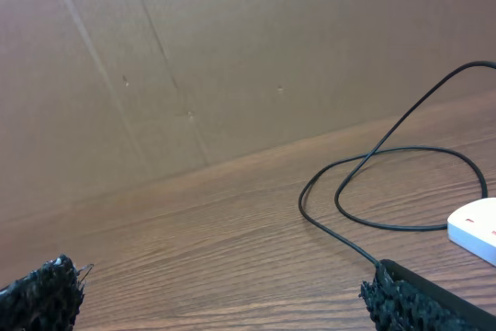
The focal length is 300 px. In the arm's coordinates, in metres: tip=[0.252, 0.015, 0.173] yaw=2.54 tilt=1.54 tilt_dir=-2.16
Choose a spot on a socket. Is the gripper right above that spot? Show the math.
Socket: at (494, 225)
Going straight down, the gripper lands: below the picture
Offset right in the picture ~ 0.190 m
Offset up in the picture ~ 0.142 m
Picture right, in the arm's axes = (cos(yaw), sin(yaw)) = (cos(2.54), sin(2.54)) = (-0.824, 0.566)
Picture up, in the arm's axes = (-sin(yaw), cos(yaw)) = (-0.566, -0.824)
Move = offset right * picture right + offset up * picture up = 0.190 * (-0.824, 0.566) + 0.142 * (-0.566, -0.824) = (-0.237, -0.009) m
Target = tip + move = (0.252, 0.015) + (-0.237, -0.009) = (0.015, 0.006) m
Length of the move = sqrt((-0.237)**2 + (-0.009)**2) = 0.237 m
Lined up (within 0.02 m)? 0.237 >= 0.02, so no
